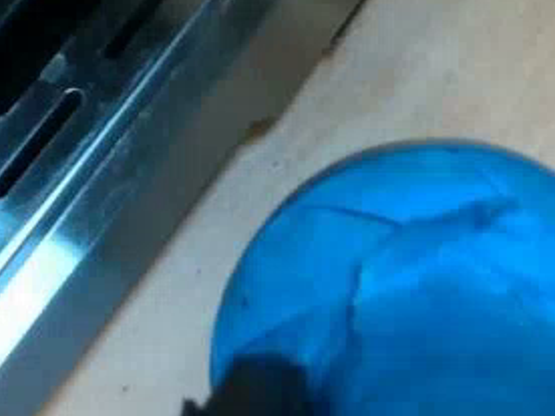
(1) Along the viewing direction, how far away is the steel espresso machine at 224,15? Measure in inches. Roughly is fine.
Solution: Around 14 in
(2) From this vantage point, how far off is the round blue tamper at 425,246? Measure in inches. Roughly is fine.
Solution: Around 5 in
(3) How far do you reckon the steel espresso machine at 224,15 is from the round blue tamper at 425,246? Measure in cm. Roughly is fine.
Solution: Around 24 cm
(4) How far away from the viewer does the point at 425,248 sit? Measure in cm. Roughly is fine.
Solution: Around 12 cm
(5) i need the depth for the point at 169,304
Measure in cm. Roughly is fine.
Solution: Around 38 cm
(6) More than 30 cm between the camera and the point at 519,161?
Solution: No
